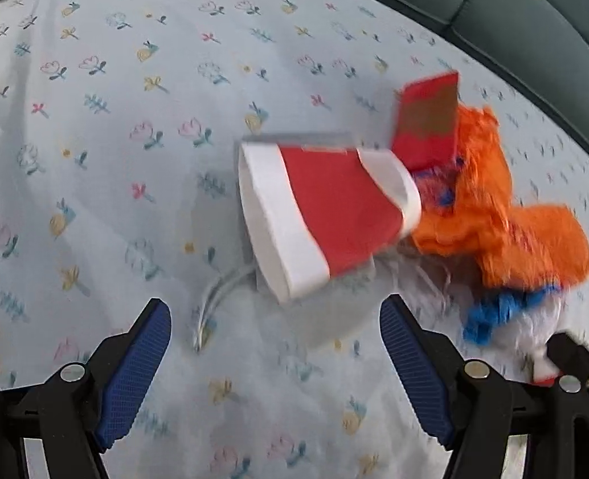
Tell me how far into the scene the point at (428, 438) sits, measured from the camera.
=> 0.187 metres
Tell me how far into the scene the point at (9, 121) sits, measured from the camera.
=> 0.166 metres
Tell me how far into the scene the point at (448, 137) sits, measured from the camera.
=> 0.206 metres
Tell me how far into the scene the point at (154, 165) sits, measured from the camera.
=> 0.190 metres
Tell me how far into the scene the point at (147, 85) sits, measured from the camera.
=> 0.203 metres
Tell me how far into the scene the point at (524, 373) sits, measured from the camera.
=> 0.223 metres
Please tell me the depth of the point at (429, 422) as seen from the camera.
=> 0.077 metres
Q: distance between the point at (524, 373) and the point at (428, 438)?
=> 0.106 metres
